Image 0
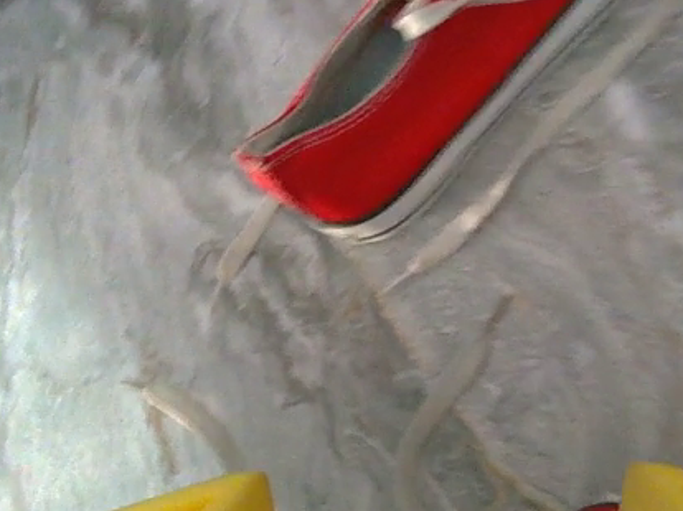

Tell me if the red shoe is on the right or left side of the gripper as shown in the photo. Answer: Right.
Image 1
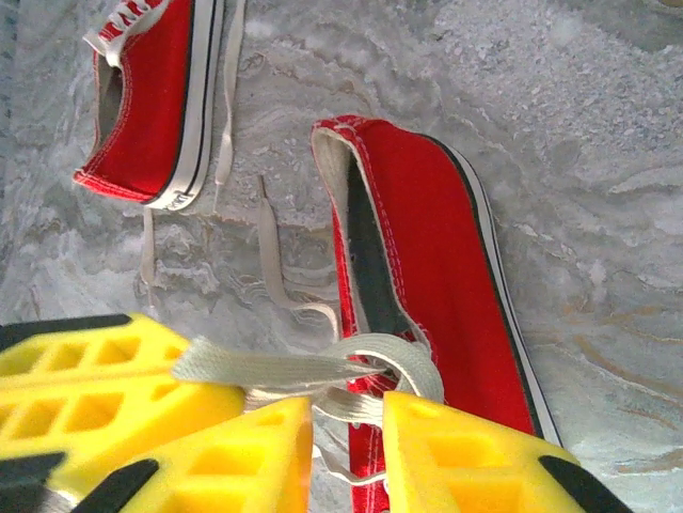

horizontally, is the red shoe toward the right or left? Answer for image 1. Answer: Left.
